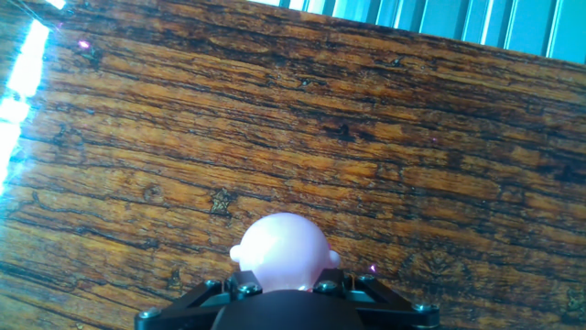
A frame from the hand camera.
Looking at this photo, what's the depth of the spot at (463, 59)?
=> 14.7 inches.
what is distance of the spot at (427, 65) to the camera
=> 14.7 inches.
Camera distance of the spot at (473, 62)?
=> 14.6 inches.
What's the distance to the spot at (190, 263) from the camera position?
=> 14.2 inches.
